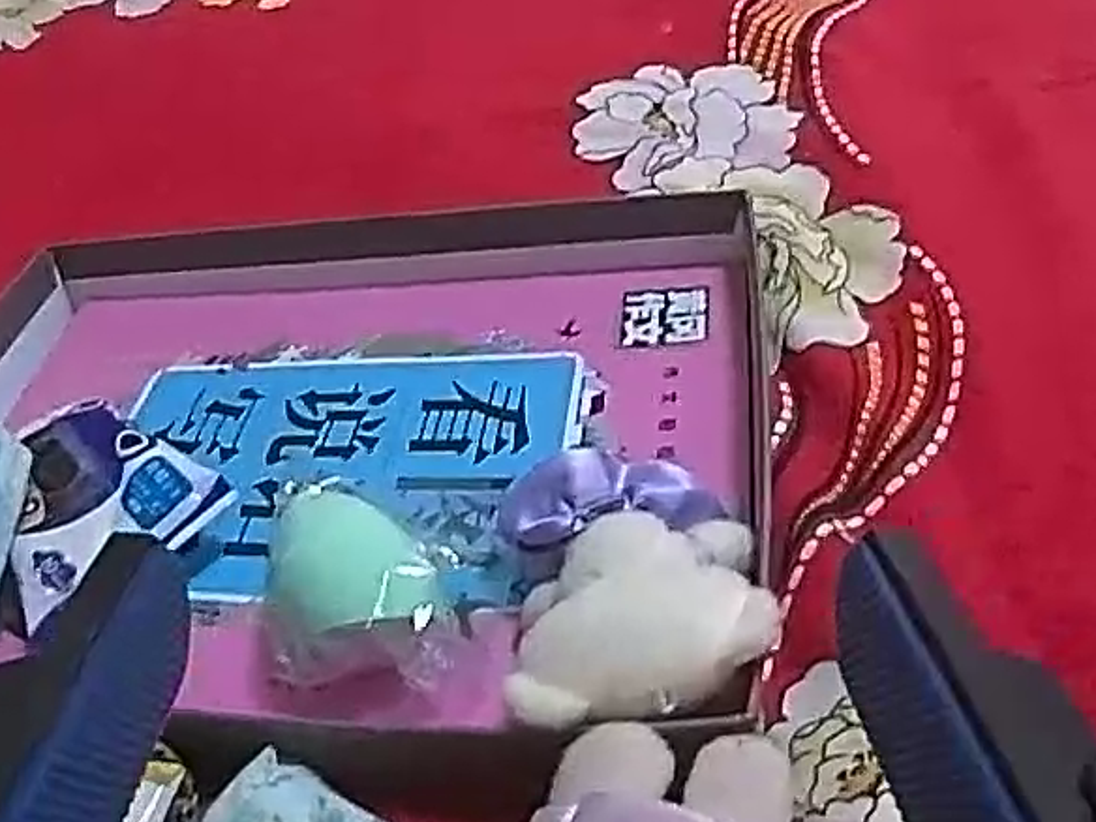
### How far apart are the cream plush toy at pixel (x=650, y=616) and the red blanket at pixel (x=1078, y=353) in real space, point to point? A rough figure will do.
19 cm or so.

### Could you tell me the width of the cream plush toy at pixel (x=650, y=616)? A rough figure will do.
Close to 6 cm.

